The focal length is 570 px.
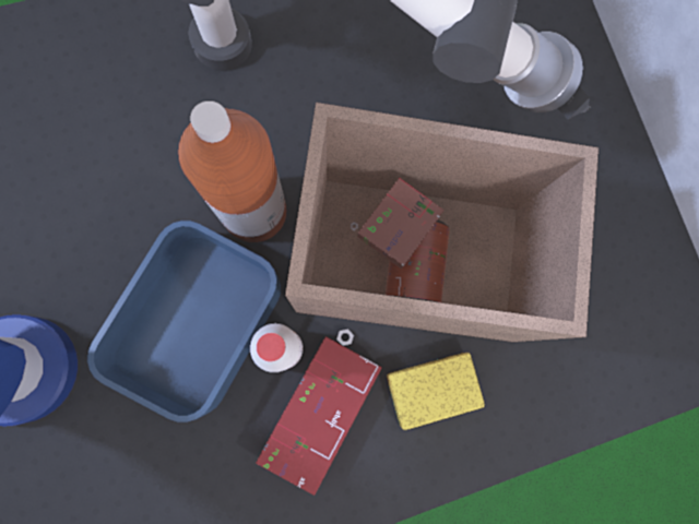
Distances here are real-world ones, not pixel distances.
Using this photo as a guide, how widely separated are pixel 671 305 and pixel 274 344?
57.3 centimetres

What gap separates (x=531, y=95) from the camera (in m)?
0.603

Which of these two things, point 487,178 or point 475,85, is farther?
point 475,85

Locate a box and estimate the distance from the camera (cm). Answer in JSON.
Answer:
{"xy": [319, 416], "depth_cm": 70.8}

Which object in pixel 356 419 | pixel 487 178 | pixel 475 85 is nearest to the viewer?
pixel 487 178

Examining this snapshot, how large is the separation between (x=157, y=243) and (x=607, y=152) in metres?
0.644

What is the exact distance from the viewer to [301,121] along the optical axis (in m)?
0.809

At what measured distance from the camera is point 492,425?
29.59 inches

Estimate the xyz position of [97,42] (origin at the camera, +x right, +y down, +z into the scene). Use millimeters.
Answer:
(-354, -310, 814)

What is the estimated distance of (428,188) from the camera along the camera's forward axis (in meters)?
0.760

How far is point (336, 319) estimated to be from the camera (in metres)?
0.766

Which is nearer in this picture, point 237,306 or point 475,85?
point 237,306

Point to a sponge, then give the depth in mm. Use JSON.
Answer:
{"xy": [435, 390], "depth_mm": 725}

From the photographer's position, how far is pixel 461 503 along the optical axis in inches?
56.75

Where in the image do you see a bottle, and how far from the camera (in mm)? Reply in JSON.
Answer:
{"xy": [275, 347], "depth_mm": 592}

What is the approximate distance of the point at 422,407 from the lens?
72.1 centimetres

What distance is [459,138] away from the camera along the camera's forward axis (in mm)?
583

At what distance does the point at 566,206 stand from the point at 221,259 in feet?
1.455

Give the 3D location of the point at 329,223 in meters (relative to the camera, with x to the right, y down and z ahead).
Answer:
(-0.027, -0.053, 0.783)

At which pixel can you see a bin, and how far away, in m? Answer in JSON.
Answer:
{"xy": [185, 322], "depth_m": 0.753}

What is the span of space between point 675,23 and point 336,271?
54.8 centimetres
